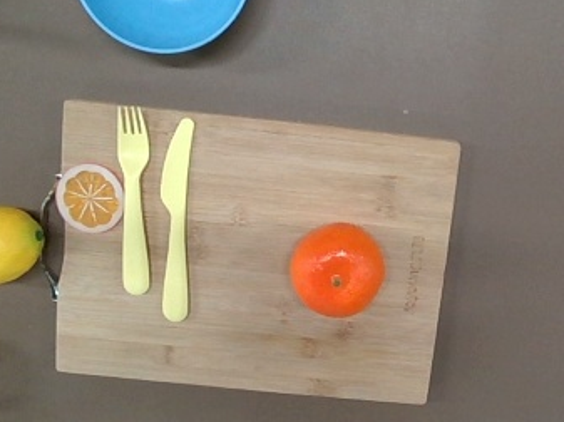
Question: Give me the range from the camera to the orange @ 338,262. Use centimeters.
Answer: 50.1 cm

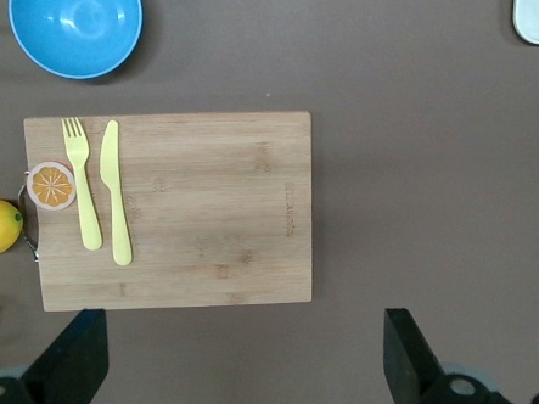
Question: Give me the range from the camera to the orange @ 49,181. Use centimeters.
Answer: 54.6 cm

